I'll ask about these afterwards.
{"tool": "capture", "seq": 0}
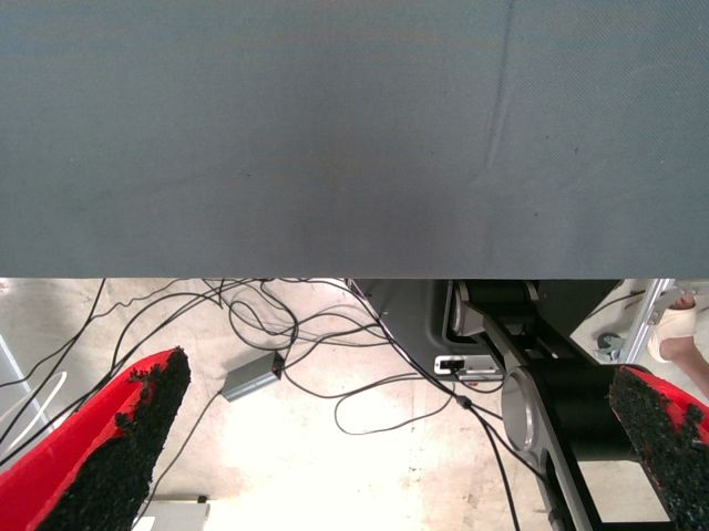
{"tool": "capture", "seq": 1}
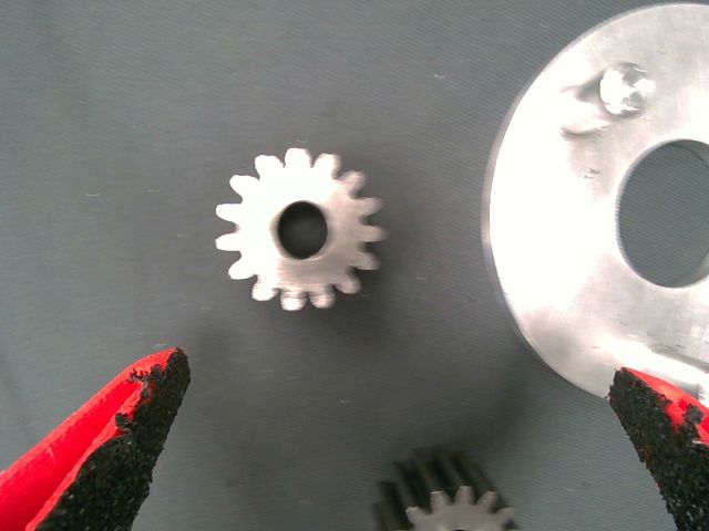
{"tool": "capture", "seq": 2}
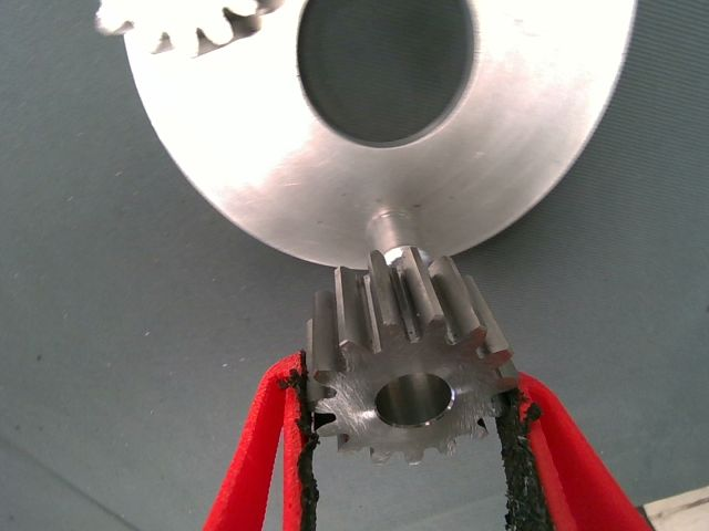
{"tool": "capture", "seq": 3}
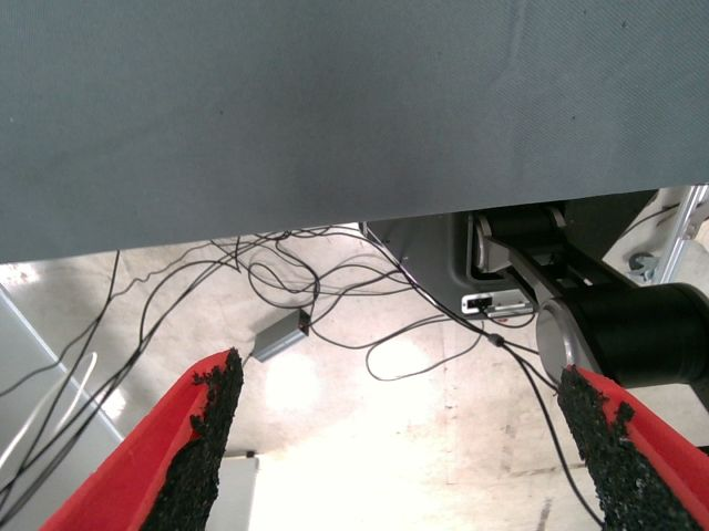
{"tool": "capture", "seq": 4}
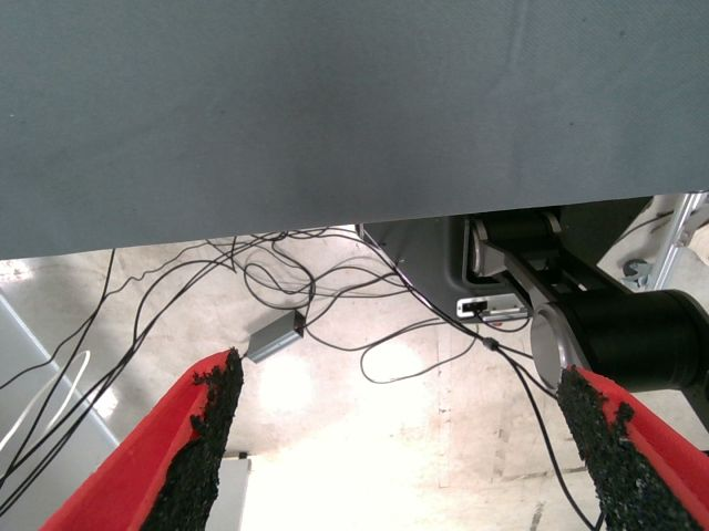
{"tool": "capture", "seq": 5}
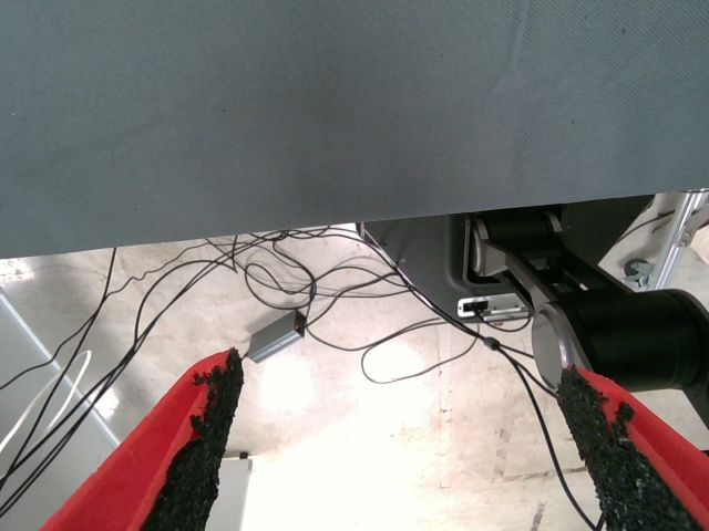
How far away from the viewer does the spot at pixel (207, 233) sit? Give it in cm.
22
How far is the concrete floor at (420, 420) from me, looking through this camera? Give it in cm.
187
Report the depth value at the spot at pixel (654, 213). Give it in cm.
128
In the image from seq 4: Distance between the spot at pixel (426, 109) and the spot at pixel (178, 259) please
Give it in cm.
122
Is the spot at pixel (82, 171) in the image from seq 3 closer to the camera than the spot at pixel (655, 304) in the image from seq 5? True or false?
True.
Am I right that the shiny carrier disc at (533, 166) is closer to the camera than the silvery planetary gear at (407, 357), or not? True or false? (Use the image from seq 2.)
False.
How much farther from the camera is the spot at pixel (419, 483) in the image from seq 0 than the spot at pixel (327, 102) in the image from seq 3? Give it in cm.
165
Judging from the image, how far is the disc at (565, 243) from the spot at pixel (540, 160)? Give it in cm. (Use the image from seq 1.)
3
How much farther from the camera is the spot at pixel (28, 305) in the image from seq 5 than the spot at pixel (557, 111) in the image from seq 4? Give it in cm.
114
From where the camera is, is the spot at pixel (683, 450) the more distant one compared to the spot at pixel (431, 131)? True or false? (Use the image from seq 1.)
False.
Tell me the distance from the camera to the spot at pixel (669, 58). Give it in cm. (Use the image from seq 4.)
18
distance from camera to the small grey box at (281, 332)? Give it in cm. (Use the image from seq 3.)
145
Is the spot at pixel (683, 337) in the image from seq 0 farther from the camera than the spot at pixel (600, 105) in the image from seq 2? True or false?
True.
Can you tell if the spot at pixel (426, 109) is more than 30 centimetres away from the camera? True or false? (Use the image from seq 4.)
False.
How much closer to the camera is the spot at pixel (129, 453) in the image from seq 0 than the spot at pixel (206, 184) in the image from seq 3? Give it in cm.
13
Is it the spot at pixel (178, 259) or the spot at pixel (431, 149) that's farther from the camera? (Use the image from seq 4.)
spot at pixel (178, 259)
